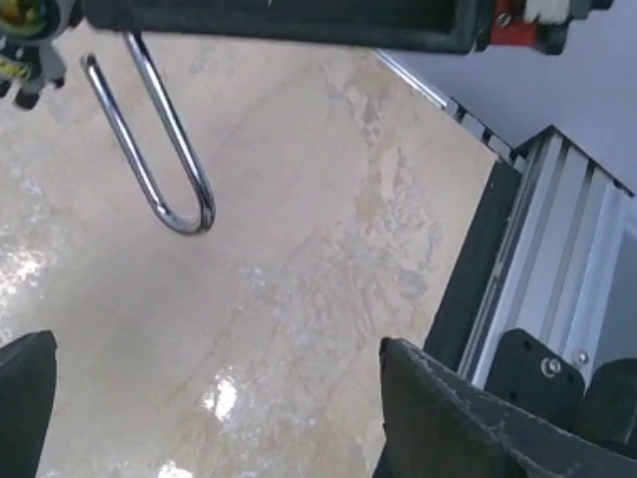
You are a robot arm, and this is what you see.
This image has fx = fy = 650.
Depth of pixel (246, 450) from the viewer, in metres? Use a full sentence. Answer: Along the camera's viewing axis, pixel (246, 450) is 0.350 metres out.
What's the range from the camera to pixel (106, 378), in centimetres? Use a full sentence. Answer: In camera coordinates, pixel (106, 378) has a depth of 32.5 centimetres.
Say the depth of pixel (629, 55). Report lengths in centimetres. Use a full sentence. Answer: Looking through the camera, pixel (629, 55) is about 49.5 centimetres away.
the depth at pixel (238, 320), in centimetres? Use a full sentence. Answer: Pixel (238, 320) has a depth from the camera of 37.4 centimetres.
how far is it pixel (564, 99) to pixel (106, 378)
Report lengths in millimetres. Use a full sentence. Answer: Pixel (564, 99) and pixel (106, 378) sit about 416 millimetres from each other.
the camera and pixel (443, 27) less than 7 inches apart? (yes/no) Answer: yes
